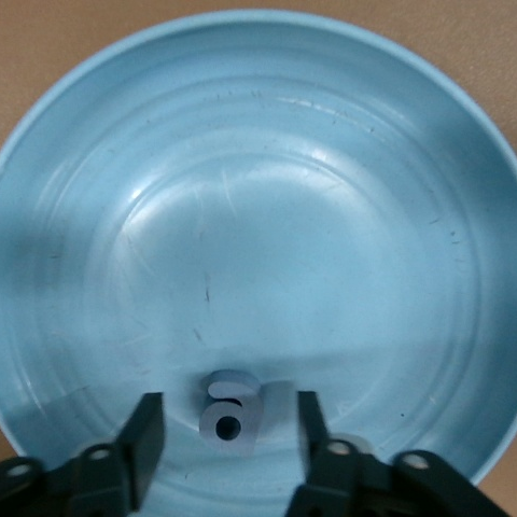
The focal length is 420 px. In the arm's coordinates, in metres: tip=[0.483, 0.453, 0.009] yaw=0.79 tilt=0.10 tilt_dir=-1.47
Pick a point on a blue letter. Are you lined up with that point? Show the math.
Blue letter: at (231, 405)
Where the gripper would land: (229, 411)
Error right in the picture ≈ 0.001 m
Error up in the picture ≈ 0.003 m
Picture right, in the arm's axes = (cos(yaw), sin(yaw)) = (cos(0.79), sin(0.79)) = (0.704, 0.710)
Picture up, in the arm's axes = (-sin(yaw), cos(yaw)) = (-0.710, 0.704)
Move = error right × picture right + error up × picture up = 0.001 × (0.704, 0.710) + 0.003 × (-0.710, 0.704) = (-0.001, 0.003) m
Target = tip + move = (0.483, 0.453) + (-0.001, 0.003) = (0.482, 0.456) m
Length of the move = √((-0.001)² + 0.003²) = 0.003 m
Lined up (within 0.02 m)? 0.003 < 0.02, so yes
